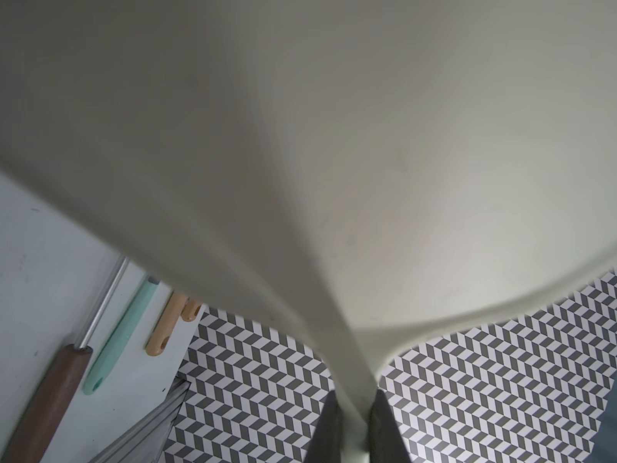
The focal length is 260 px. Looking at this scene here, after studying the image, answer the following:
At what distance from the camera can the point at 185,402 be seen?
55.4cm

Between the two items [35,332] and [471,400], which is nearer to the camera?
[35,332]

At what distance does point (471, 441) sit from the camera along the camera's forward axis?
516mm

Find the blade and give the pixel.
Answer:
(351, 139)

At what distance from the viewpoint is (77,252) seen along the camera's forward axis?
8.55 inches

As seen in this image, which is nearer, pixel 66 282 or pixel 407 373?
pixel 66 282

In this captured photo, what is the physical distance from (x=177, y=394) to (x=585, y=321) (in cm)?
92.7

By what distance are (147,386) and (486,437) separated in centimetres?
69.1

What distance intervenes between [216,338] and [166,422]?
0.158 m

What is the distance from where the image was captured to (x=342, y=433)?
7.3cm

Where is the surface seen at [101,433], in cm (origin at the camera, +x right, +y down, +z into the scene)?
(-26.0, 24.0, 35.1)

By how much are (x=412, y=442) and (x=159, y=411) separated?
1.670 feet

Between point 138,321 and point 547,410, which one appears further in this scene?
point 547,410

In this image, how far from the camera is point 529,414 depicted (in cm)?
51.6

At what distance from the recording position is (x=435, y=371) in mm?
532

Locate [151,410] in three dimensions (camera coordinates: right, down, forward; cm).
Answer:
(-26.7, 29.0, 46.7)

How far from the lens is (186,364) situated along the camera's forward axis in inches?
22.07

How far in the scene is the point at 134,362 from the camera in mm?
359
